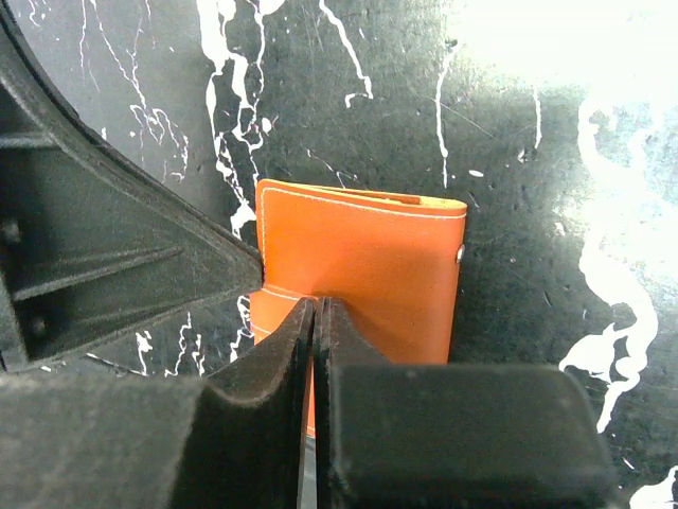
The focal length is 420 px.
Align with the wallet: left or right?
right
